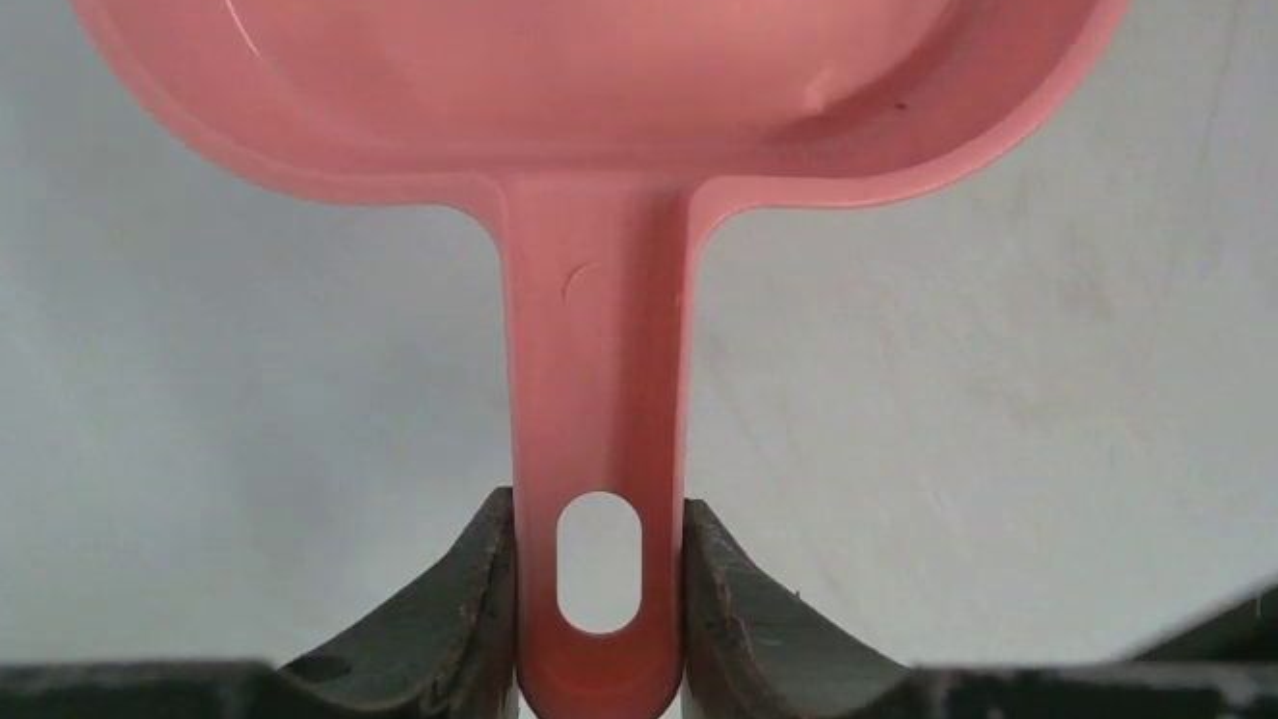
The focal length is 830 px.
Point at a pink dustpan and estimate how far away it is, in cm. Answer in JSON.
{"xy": [608, 97], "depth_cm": 13.9}
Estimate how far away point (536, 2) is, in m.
0.14
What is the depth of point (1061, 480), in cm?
25.5
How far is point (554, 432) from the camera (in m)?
0.12
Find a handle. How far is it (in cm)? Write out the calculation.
Position in the image: (596, 239)
Edges: (515, 458), (681, 458)
Size in pixels = 681 - 515 = 166 px
Real size ≈ 2.4 cm
Depth = focal length · real size / size in pixels = 830 · 2.4 / 166 = 12.0 cm
